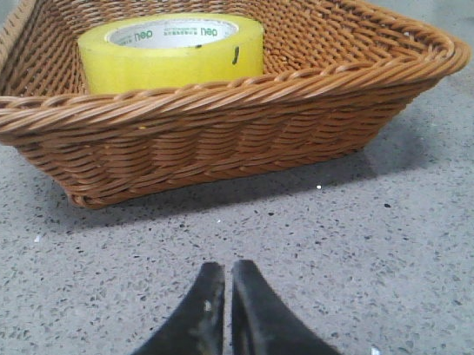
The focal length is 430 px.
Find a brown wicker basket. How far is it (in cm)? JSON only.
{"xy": [223, 139], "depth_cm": 20.6}
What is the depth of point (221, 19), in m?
0.285
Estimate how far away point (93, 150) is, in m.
0.186
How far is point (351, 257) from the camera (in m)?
0.188
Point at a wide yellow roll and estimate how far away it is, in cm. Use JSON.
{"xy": [177, 49], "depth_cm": 22.7}
